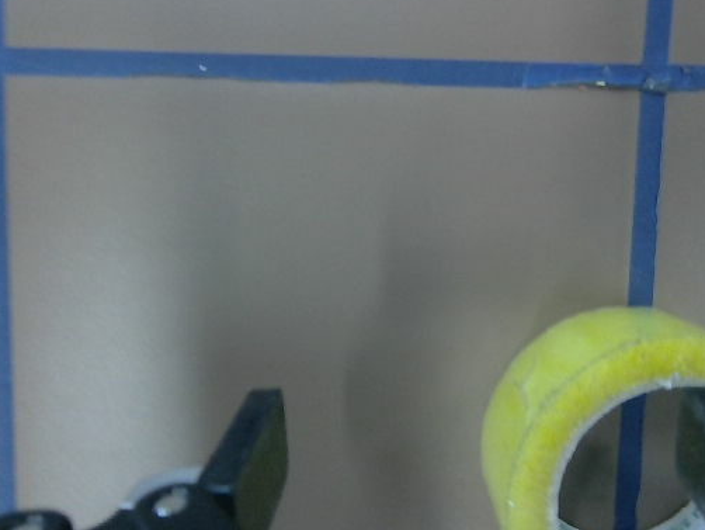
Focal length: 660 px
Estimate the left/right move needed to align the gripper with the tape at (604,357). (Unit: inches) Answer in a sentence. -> Relative to the jaws, the side-to-side position of the tape at (604,357) is 1.7 in right.
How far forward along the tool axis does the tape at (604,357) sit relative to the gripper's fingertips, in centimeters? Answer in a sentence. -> The along-axis distance from the fingertips to the tape at (604,357) works out to 5.5 cm.
